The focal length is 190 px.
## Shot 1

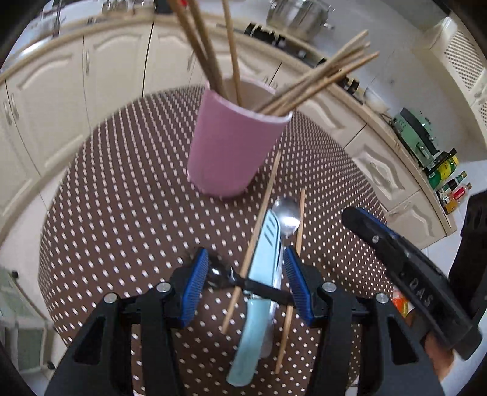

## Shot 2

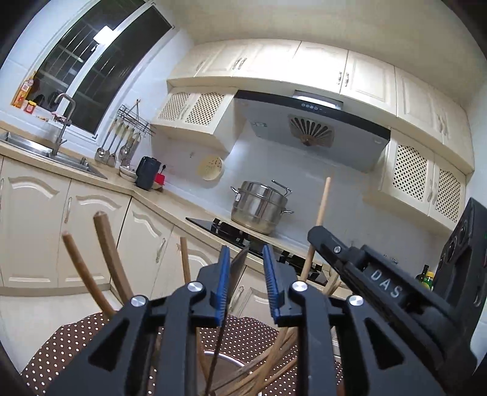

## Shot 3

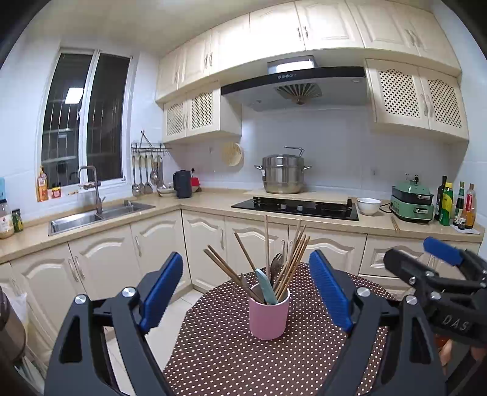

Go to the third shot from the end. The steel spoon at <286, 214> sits 21.2 cm from the camera.
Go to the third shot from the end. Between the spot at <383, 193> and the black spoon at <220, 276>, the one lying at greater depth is the spot at <383, 193>.
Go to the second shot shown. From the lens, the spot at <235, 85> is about 115.5 cm away.
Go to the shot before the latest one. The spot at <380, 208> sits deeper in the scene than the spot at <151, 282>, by 16.1 cm.
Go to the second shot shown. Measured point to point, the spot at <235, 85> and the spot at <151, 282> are 136.9 cm apart.
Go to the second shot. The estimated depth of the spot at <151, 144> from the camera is 153.8 cm.
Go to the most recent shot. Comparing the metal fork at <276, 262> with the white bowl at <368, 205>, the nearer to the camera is the metal fork.
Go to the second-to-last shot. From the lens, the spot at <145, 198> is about 92.8 cm away.
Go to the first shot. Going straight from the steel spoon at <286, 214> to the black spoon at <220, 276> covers 10.2 cm.
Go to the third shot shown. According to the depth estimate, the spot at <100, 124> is 114.2 cm from the camera.
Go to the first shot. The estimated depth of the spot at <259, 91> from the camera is 16.3 cm.
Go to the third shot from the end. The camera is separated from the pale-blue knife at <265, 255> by 18.4 cm.
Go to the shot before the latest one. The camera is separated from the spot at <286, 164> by 128.7 cm.
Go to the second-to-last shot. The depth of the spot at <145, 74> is 113.2 cm.
